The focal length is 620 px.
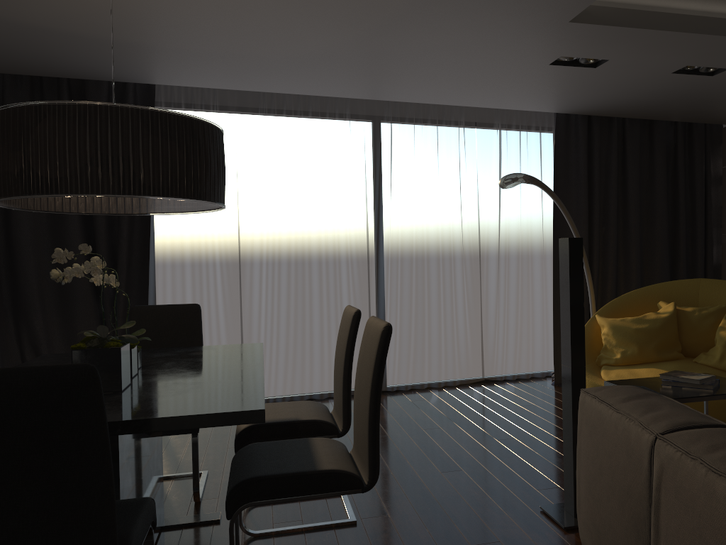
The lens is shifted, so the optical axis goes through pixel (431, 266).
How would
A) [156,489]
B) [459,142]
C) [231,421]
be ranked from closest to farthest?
1. [231,421]
2. [156,489]
3. [459,142]

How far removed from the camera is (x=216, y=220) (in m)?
5.11

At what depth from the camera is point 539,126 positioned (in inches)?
242

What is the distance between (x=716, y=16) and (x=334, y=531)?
3.70 m

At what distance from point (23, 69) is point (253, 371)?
3118mm

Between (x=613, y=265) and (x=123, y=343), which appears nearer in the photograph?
(x=123, y=343)

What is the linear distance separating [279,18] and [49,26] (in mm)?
1271

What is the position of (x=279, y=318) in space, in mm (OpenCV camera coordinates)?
(-1293, 442, 5307)

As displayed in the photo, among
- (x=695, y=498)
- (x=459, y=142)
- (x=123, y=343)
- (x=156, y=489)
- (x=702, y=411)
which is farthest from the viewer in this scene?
(x=459, y=142)

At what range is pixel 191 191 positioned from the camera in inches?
88.1

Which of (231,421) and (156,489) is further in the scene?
(156,489)

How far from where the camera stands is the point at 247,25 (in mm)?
3443

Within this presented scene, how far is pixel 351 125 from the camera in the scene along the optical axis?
18.1ft

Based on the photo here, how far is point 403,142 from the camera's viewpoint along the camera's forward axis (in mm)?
5708

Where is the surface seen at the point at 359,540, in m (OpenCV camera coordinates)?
(-0.31, 1.16, 2.65)

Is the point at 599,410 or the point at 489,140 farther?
the point at 489,140

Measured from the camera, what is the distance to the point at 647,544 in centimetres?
184

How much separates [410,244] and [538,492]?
2.92m

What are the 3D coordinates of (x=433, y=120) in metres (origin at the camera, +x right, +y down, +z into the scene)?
(0.02, -1.34, 5.75)

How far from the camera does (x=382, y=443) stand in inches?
160

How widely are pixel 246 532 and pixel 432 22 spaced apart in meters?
2.73

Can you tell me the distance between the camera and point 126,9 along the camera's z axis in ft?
10.5

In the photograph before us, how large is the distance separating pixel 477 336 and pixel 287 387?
5.96ft
